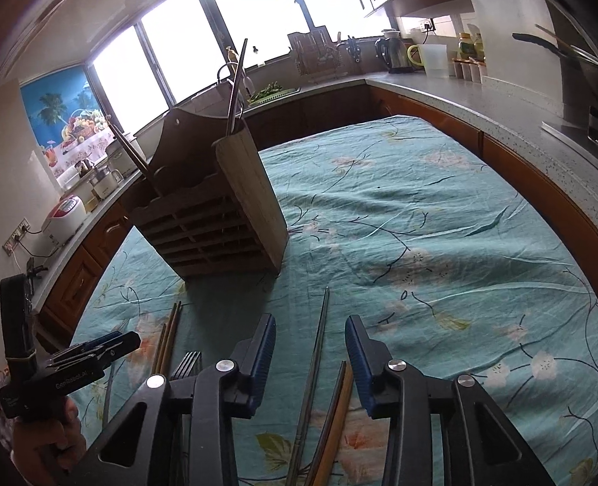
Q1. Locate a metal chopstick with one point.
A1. [317, 357]

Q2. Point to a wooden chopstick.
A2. [336, 415]

